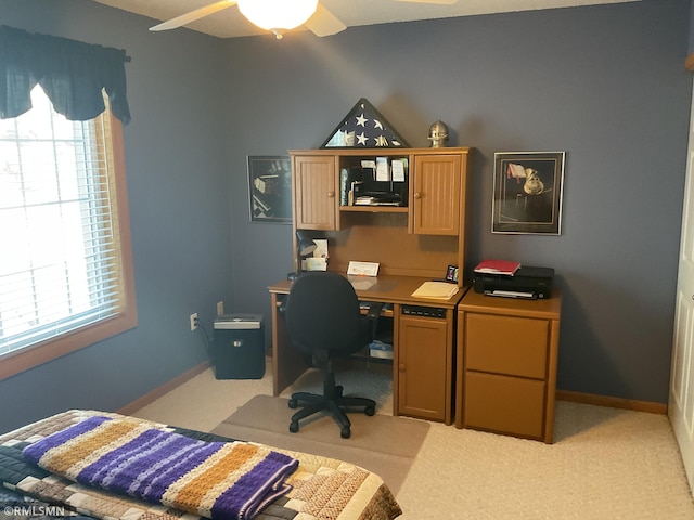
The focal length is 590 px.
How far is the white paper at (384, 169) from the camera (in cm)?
376.0
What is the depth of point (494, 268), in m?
3.477
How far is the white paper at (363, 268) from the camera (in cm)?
405.1
